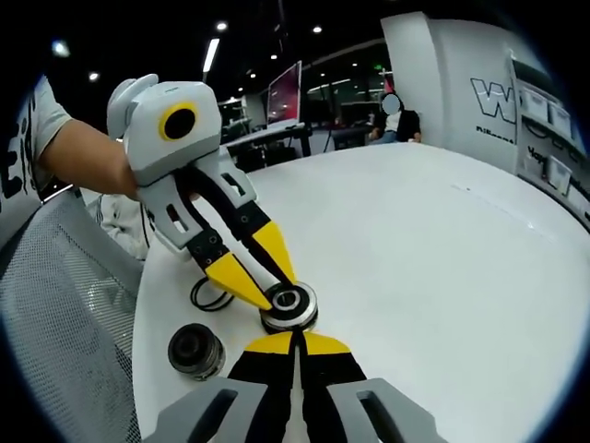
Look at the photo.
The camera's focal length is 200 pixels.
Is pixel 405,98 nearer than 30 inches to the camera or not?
no
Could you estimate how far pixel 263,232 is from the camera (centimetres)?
13.5 centimetres from the camera.
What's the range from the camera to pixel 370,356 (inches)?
It's about 4.1 inches away.
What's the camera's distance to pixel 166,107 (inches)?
2.7 inches.
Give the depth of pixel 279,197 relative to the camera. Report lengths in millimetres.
340 millimetres or so.
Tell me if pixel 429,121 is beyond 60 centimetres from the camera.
yes
